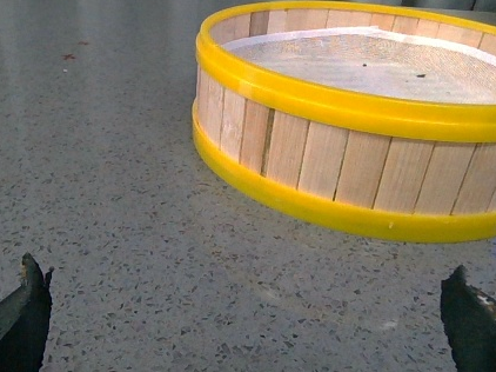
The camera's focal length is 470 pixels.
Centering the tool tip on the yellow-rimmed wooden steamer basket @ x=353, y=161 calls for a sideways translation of 0.059 metres to the right.
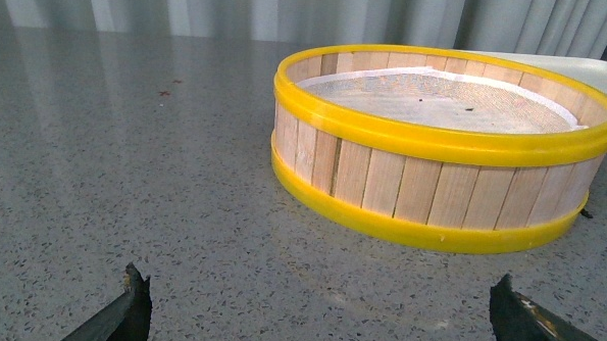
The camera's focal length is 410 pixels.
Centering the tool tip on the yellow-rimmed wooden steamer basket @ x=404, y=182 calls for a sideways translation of 0.054 metres to the right.
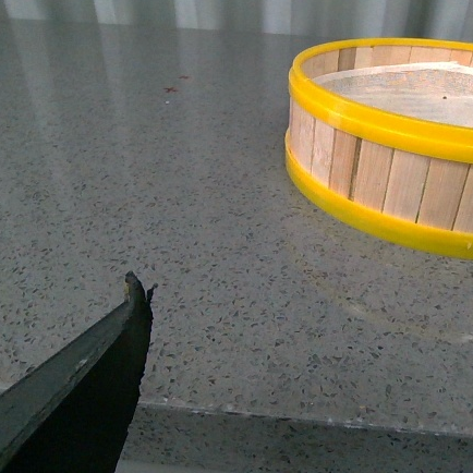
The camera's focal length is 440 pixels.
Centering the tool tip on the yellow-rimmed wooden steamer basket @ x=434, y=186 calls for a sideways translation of 0.060 metres to the right.
